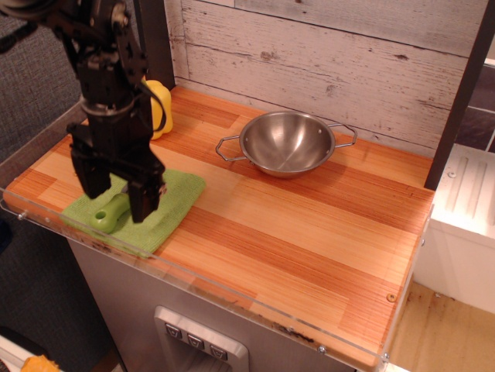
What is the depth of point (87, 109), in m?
0.348
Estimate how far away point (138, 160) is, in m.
0.378
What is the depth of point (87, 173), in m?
0.416
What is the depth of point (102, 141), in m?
0.375
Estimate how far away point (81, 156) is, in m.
0.404
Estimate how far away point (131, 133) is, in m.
0.381
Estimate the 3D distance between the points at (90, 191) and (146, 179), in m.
0.079
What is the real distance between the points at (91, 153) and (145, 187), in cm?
6.6
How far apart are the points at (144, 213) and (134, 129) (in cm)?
7.1
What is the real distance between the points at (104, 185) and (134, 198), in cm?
7.0
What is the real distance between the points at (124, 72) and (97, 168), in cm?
12.2
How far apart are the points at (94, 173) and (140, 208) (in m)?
0.065
